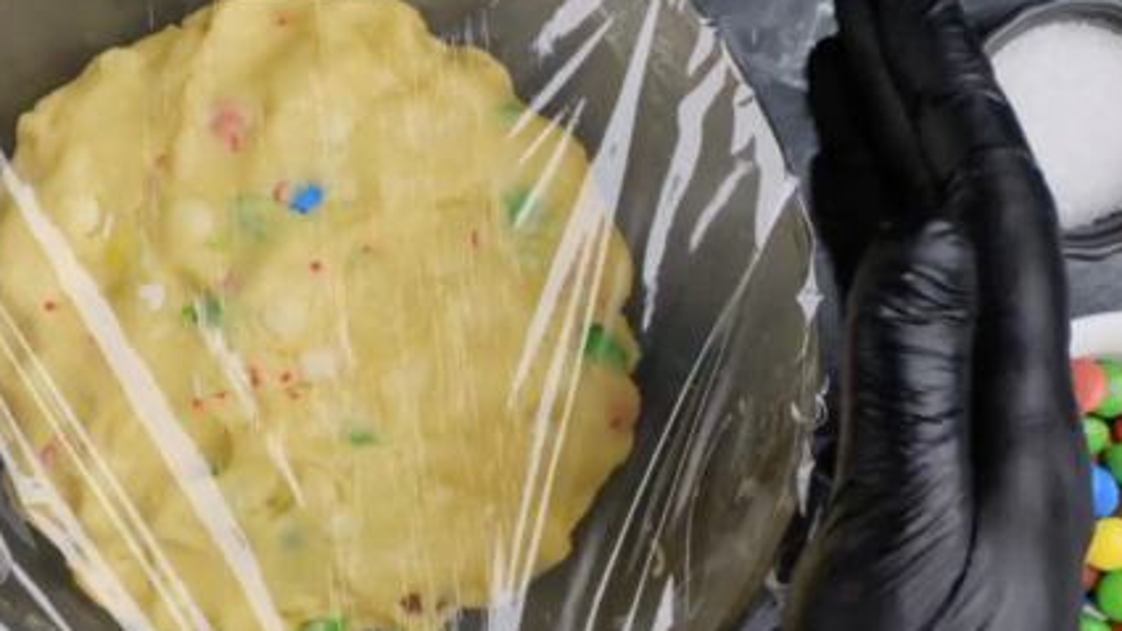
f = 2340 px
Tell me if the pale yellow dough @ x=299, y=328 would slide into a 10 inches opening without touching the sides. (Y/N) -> Y
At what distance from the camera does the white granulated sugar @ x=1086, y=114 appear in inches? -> 24.6 inches
